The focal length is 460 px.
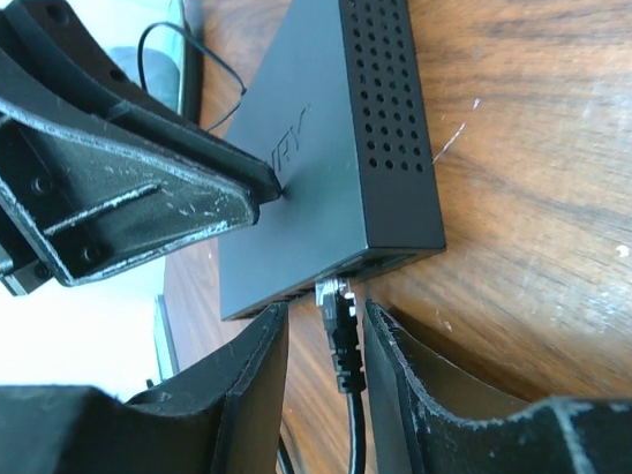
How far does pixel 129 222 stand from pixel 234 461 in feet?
0.400

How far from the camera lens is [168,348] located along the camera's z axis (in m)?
0.646

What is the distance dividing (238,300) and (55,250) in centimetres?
8.0

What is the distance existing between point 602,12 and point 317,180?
0.263 feet

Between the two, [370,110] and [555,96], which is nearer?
[555,96]

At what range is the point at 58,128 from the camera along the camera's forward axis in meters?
0.148

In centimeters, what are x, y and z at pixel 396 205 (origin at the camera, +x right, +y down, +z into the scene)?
(2.1, -0.8, 11.7)

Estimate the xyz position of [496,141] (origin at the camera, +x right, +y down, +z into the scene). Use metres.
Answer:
(0.043, -0.023, 0.107)

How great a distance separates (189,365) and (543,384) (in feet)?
1.489

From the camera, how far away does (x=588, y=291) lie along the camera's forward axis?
0.084m

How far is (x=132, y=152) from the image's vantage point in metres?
0.151

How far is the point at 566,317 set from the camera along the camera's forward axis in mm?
88

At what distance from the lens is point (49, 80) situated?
17.2 cm

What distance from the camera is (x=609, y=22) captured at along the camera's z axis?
0.273ft

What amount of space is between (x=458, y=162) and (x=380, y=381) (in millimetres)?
59

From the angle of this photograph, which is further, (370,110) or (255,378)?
(370,110)

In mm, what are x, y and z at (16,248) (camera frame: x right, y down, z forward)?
(-112, 4, 172)

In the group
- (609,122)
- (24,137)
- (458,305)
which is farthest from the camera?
(24,137)

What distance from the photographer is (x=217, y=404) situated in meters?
0.065

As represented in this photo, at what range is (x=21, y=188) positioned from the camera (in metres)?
0.160

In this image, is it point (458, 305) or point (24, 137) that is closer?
point (458, 305)

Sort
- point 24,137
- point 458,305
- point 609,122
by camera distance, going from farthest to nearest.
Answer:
point 24,137 > point 458,305 > point 609,122

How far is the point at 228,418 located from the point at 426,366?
4.2cm
